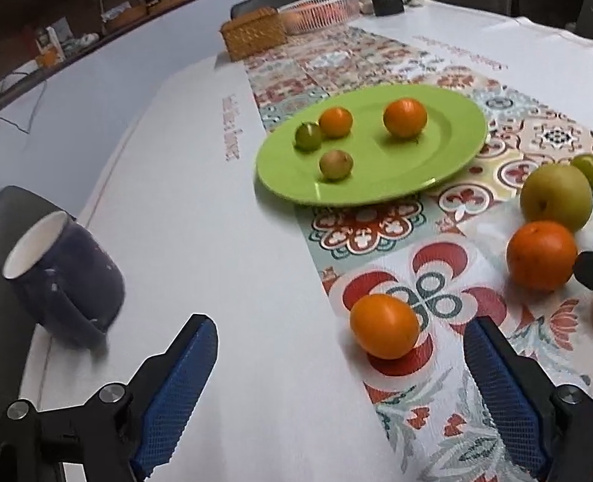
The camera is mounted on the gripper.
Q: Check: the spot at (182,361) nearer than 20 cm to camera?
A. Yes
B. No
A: A. Yes
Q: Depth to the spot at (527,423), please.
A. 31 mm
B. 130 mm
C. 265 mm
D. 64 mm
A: D. 64 mm
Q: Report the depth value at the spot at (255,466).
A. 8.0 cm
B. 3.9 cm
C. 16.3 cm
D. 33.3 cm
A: C. 16.3 cm
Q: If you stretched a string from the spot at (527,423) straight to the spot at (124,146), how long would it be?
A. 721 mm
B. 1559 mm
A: A. 721 mm
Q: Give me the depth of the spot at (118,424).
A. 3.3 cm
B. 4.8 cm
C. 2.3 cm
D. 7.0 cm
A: D. 7.0 cm
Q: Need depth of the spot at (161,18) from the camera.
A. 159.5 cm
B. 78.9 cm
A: A. 159.5 cm
